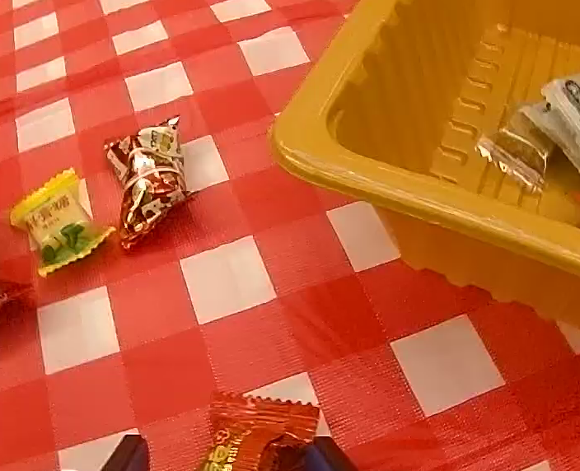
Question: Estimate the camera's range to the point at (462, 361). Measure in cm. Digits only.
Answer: 19

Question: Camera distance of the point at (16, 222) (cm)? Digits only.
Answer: 23

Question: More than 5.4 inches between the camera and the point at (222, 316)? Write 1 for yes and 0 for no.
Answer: 1

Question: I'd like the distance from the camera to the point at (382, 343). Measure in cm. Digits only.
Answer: 19

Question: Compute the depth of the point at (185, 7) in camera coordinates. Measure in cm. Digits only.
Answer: 33

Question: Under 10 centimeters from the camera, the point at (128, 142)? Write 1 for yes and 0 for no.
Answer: 0

